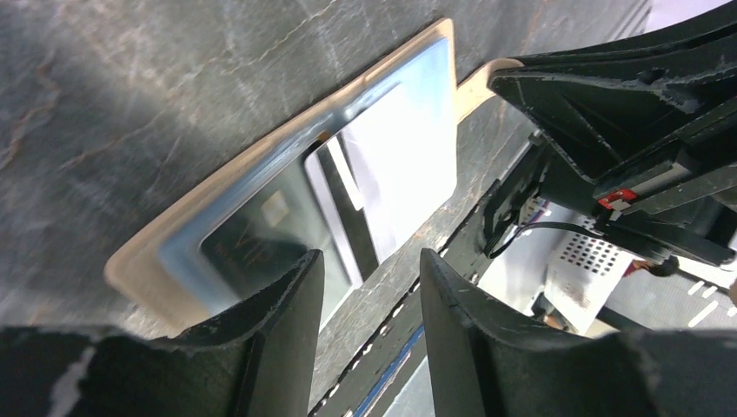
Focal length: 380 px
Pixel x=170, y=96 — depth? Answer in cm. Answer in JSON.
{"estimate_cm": 9.5}
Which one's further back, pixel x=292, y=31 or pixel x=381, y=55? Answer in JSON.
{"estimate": "pixel x=381, y=55"}
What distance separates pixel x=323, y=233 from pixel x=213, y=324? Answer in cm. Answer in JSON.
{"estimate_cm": 7.6}
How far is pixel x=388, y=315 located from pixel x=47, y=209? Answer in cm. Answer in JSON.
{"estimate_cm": 21.0}
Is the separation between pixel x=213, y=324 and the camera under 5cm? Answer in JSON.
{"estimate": false}
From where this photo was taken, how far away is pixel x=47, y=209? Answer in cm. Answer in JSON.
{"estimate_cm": 8.5}
